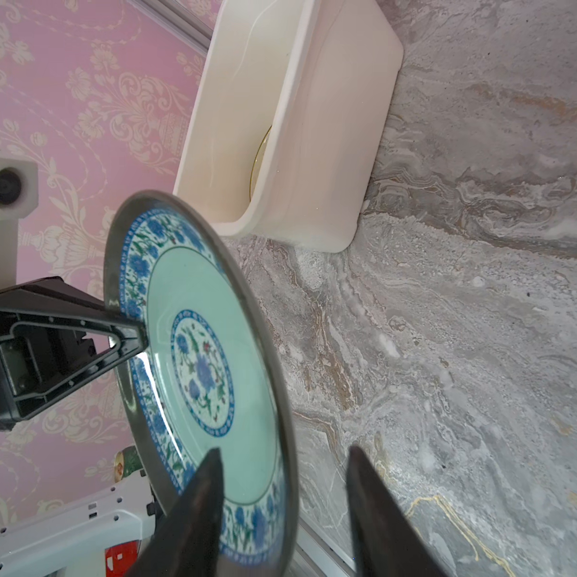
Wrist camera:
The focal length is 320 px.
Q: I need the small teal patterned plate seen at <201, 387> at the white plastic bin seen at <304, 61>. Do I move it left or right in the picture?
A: right
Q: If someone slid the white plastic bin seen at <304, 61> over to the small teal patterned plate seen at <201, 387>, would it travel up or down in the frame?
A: down
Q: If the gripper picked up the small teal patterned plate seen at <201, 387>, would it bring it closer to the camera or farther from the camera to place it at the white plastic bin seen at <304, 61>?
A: farther
